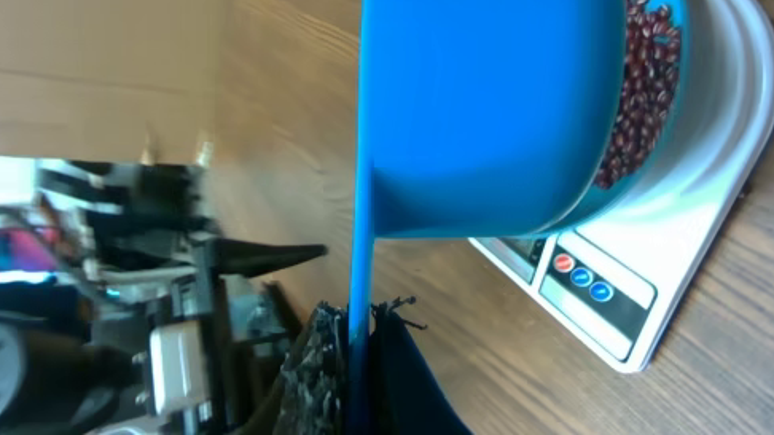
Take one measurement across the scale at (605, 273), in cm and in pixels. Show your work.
Real span ≈ 20.0 cm
Edge pixels: (550, 313), (770, 24)
Span in pixels = √((770 - 550)² + (313 - 24)²) = 363 px
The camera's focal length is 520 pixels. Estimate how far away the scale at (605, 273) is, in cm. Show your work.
Distance = focal length · real span / span in pixels = 520 · 20.0 / 363 = 28.7 cm
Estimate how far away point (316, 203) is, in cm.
63.4
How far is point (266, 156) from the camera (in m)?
0.772
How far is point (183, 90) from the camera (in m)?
0.982
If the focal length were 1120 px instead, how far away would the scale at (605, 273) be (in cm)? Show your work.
Distance = focal length · real span / span in pixels = 1120 · 20.0 / 363 = 61.7 cm
